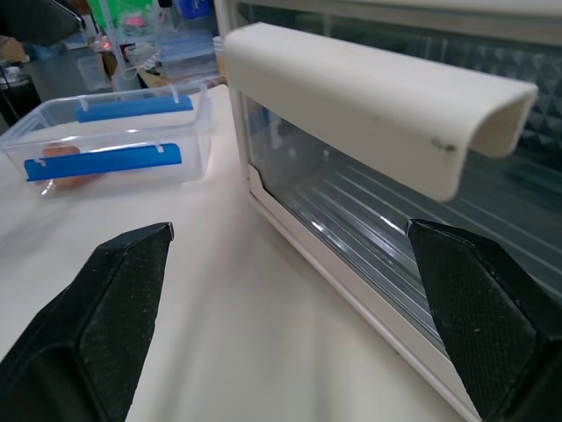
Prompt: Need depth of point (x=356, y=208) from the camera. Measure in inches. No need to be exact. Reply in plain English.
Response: Relative to the camera, point (x=356, y=208) sits at a depth of 10 in.

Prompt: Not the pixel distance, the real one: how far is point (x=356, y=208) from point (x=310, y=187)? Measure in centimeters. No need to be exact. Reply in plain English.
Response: A string stretched from point (x=356, y=208) to point (x=310, y=187) would measure 4 cm.

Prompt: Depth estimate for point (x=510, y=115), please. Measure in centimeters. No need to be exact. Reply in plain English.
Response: From where the picture was taken, point (x=510, y=115) is about 8 cm away.

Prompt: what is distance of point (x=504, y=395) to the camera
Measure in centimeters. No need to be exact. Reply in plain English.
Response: The estimated depth of point (x=504, y=395) from the camera is 6 cm.

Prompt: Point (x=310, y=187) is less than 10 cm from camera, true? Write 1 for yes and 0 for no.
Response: 0

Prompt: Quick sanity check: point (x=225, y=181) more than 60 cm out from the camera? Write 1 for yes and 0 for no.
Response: 0

